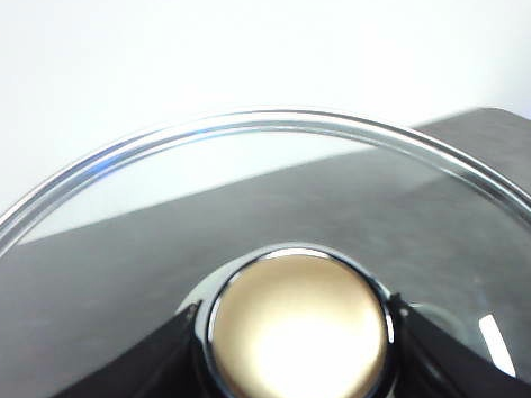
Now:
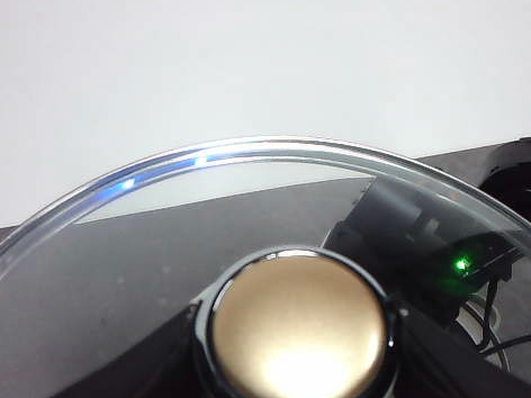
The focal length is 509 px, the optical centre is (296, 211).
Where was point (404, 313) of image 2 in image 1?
on the gripper
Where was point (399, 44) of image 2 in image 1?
[324, 32]
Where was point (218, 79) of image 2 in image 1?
[125, 86]
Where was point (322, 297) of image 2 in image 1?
moved
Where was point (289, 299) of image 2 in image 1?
moved
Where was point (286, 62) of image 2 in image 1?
[201, 61]
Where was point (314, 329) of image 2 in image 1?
moved
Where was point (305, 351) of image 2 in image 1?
moved
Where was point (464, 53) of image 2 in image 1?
[392, 37]
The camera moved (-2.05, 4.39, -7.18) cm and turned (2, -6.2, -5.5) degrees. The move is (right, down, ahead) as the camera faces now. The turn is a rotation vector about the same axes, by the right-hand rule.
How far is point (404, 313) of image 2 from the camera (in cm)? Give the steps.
Match in image 1: it moves with the camera, so can't triangulate
Depth by eye ≈ 11.9 cm
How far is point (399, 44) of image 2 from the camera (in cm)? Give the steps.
Match in image 1: (324, 32)
Lens distortion: small
Corrected for the turn = (324, 32) rotated by (-2, 6.2, 5.5) degrees = (395, 56)
Parallax in y = 56 - 44 = 12 px
Pixels from centre = 56 - 211 = -155 px
Depth = (focal length * move down - pixels from centre * move ahead) / parallax = (509 * 4.39 - (-155) * (-7.18)) / 12 = (2234.51 - 1112.9) / 12 = 1121.61 / 12 = 93.5 cm
